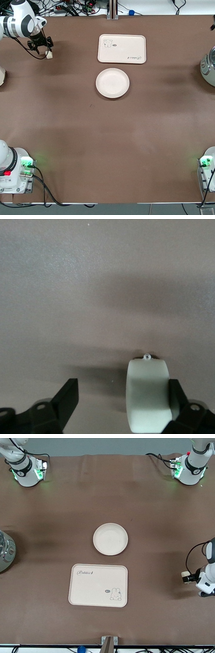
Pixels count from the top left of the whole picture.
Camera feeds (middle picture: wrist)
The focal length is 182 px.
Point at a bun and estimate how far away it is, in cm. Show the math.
Position in the image: (146, 394)
Edges: (126, 395), (168, 392)
Apparent span = √((168 - 126)² + (395 - 392)²) = 42 px
Actual span ≈ 3.2 cm
Depth = focal length · actual span / apparent span = 182 · 3.2 / 42 = 13.9 cm
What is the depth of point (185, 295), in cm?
15.4
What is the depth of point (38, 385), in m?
0.169
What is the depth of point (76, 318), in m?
0.156
